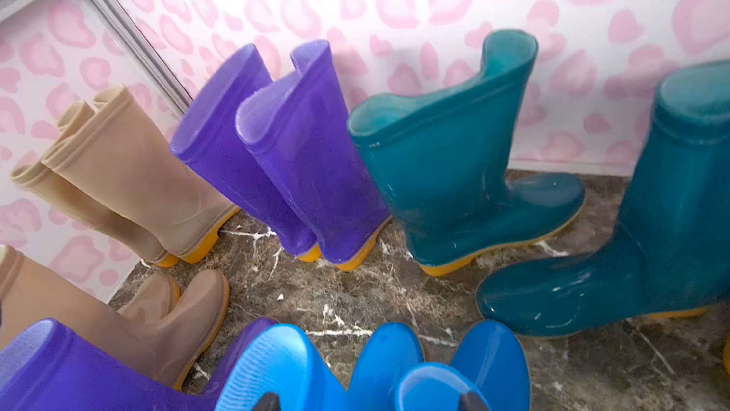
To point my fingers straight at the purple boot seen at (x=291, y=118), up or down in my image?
Should be up.
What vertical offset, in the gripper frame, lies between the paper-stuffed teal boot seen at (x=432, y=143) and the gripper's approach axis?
Move 1.9 centimeters up.
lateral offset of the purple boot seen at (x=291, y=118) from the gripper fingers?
7.5 centimeters to the left, roughly.
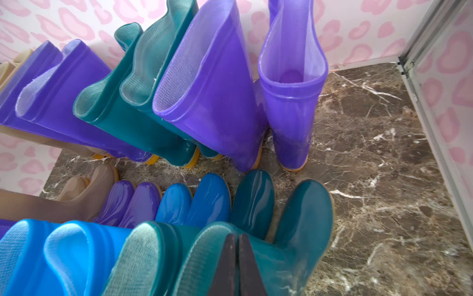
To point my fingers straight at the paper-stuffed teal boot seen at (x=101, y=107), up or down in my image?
Should be up.
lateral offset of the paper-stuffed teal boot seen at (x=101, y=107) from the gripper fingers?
17.1 centimeters to the left, roughly.
